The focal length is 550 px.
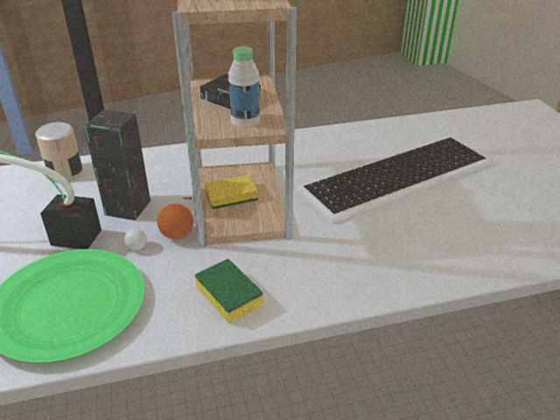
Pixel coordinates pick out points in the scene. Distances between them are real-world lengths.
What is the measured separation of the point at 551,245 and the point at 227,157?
0.697m

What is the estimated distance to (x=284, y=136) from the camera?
89.9 centimetres

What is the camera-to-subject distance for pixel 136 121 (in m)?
1.010

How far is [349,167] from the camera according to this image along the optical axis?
1227mm

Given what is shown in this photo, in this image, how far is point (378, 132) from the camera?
135.9 cm

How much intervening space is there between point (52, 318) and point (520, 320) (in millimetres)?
1593

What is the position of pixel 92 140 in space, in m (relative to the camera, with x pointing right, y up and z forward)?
(-0.336, 0.124, 0.978)

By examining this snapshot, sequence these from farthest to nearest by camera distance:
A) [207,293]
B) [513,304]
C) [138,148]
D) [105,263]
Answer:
[513,304] > [138,148] > [105,263] > [207,293]

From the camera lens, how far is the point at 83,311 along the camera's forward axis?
2.858ft

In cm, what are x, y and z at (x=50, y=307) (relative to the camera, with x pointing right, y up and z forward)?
(-36.9, -15.7, 87.9)

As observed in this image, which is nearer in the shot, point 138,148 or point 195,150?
point 195,150

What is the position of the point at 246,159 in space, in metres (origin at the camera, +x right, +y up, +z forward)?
(-0.077, 0.115, 1.254)

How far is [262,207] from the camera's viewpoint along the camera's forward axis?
1.075 metres

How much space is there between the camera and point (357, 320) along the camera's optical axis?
2.838 feet

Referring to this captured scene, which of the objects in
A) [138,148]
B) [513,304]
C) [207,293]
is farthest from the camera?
[513,304]

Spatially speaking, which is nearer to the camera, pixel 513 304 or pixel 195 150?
pixel 195 150

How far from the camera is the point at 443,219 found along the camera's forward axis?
1.074 meters

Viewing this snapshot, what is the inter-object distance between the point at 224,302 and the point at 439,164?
614 mm

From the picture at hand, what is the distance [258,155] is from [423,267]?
1.600ft

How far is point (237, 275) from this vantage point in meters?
0.901

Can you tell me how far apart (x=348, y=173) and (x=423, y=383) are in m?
0.854

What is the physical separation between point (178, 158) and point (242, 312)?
51.5 cm

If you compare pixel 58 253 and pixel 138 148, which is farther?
pixel 138 148
